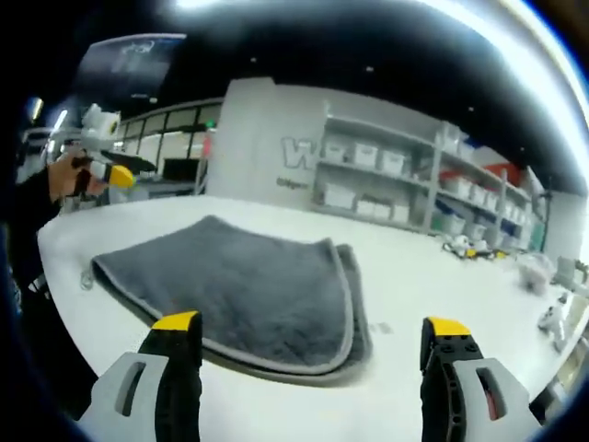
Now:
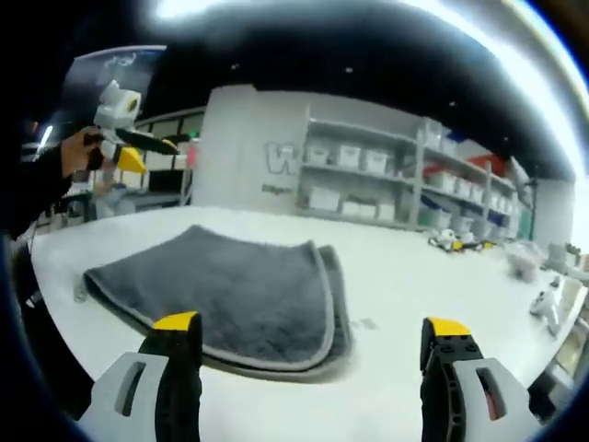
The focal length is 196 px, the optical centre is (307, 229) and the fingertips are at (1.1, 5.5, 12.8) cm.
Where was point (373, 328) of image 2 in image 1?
[388, 332]
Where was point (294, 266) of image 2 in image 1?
[310, 264]
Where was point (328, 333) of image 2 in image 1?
[347, 337]
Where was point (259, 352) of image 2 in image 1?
[275, 354]
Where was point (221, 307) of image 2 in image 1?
[234, 304]
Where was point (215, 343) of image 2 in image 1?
[230, 342]
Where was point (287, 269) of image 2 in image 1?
[303, 267]
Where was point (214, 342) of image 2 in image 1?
[229, 341]
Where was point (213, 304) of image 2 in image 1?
[225, 300]
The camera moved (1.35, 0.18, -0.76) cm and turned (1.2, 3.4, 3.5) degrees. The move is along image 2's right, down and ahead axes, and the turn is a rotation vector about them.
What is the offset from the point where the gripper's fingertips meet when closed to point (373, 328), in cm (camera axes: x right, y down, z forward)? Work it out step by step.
Match in image 1: (388, 332)
Lens distortion: too large to triangulate
Depth by eye ≈ 20.2 cm
Right of the camera ≈ 7.7 cm
Down from the camera ≈ 11.6 cm
From the fingertips = (right, down, depth) - fingertips = (7.7, 11.6, 20.2) - (1.1, 5.5, 12.8) = (6.6, 6.1, 7.4) cm
Between the fingers? no
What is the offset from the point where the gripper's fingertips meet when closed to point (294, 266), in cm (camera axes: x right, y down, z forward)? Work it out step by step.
Match in image 1: (310, 264)
Lens distortion: small
With the camera's turn undone = (310, 264) rotated by (-1.2, -3.4, -3.5) degrees = (301, 268)
Shift in x = 301 - 294 = 7 px, too small to triangulate
Depth by eye ≈ 35.2 cm
Right of the camera = (x - centre x) * depth / focal length = (294 - 307) * 35.2 / 196 = -2.3 cm
Down from the camera = (y - centre y) * depth / focal length = (266 - 229) * 35.2 / 196 = 6.6 cm
From the fingertips = (right, down, depth) - fingertips = (-2.3, 6.6, 35.2) - (1.1, 5.5, 12.8) = (-3.4, 1.1, 22.4) cm
Between the fingers? no
